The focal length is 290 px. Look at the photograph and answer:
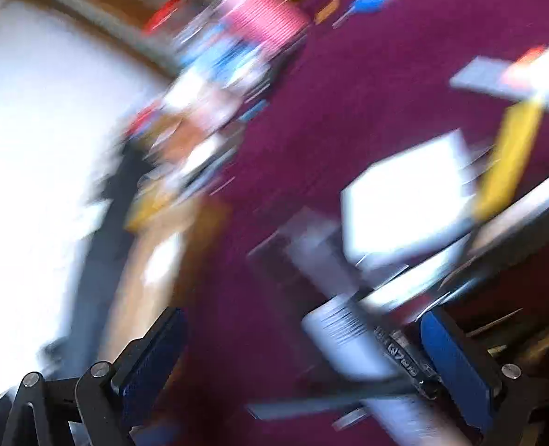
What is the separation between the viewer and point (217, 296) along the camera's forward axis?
0.261 m

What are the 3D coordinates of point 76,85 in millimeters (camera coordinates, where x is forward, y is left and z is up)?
(1354, 1297, 870)

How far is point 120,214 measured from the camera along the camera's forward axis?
1290 millimetres

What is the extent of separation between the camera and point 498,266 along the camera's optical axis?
0.089m

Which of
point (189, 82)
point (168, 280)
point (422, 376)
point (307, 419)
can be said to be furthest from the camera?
point (189, 82)

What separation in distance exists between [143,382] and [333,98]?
0.270 meters

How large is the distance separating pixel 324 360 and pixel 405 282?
66 millimetres

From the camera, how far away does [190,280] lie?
273 millimetres

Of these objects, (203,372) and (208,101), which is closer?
(203,372)

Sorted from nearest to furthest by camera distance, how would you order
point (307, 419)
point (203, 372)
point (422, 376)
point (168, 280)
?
point (422, 376) < point (307, 419) < point (203, 372) < point (168, 280)

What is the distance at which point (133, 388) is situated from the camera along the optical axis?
69 millimetres

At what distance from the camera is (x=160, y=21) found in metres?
0.395

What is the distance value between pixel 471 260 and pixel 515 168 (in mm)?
52

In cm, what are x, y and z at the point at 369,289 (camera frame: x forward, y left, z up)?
(14.3, -5.0, -3.6)

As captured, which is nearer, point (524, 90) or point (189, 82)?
point (524, 90)

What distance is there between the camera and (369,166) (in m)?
0.188

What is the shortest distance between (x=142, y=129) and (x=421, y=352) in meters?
0.457

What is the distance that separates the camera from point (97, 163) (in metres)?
1.454

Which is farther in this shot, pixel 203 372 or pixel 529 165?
pixel 203 372

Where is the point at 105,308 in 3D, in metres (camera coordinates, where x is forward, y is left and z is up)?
(1.154, 0.816, -0.400)

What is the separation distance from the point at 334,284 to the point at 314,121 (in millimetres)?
167

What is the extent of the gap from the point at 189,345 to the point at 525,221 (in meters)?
0.291

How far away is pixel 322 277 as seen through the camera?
0.579 ft
